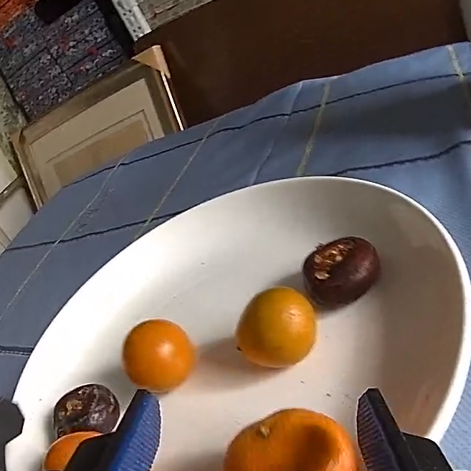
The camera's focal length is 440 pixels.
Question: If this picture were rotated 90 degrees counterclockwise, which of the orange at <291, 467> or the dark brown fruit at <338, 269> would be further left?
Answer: the dark brown fruit

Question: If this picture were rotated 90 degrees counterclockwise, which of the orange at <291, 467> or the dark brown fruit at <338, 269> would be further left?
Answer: the dark brown fruit

